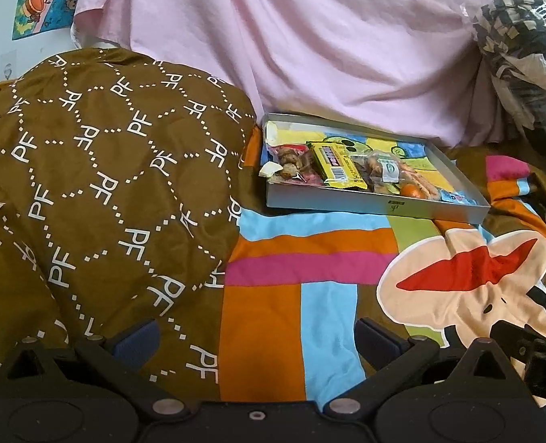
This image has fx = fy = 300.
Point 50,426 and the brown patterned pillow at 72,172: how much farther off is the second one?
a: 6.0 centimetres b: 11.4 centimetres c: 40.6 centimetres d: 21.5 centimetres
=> d: 21.5 centimetres
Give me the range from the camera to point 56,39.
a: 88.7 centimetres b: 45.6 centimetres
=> b: 45.6 centimetres
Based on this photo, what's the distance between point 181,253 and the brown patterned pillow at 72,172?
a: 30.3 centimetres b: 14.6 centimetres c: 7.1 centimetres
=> b: 14.6 centimetres
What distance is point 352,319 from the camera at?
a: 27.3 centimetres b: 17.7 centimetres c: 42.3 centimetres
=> a: 27.3 centimetres
